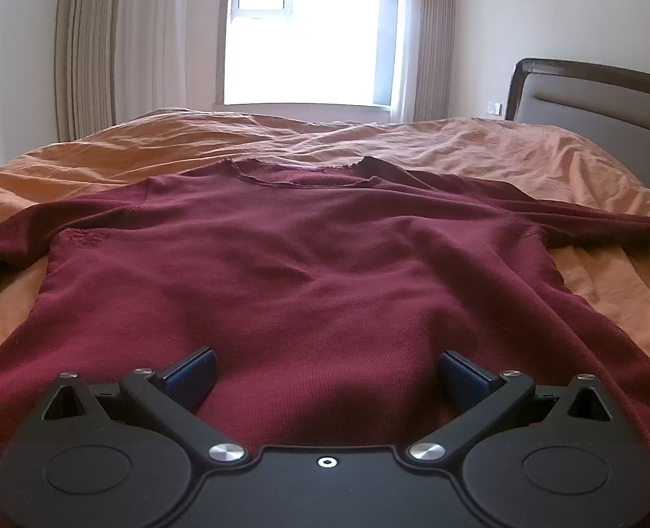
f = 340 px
camera depth of the orange duvet @ (150, 139)	47.5 centimeters
pixel (495, 88) camera range	193.4 centimeters
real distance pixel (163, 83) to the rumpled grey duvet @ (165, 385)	no rumpled grey duvet in view
the dark red sweater @ (306, 258) depth value	21.4 centimeters
